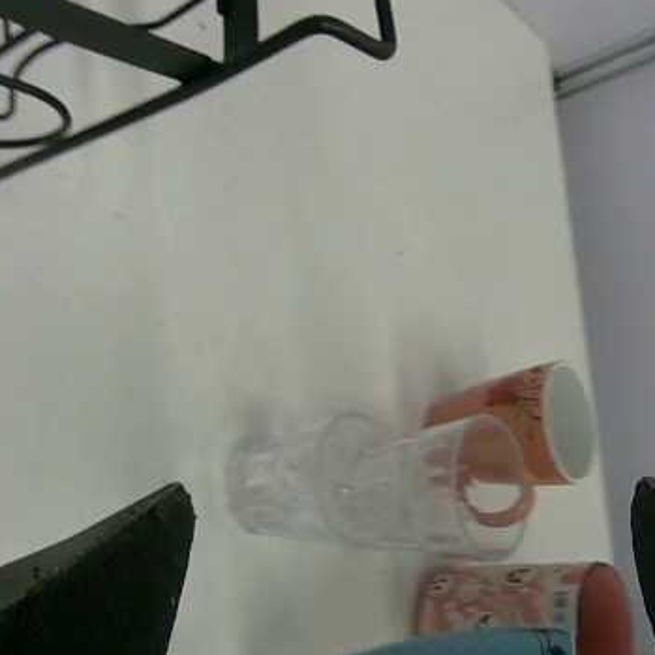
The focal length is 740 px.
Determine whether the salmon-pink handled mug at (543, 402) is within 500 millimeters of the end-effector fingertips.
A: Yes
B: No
A
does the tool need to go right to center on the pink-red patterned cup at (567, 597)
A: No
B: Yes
B
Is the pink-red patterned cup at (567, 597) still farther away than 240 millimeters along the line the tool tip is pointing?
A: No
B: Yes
A
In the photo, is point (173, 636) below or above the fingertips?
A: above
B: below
B
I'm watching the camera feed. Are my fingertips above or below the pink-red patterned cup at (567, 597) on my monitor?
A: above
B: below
A
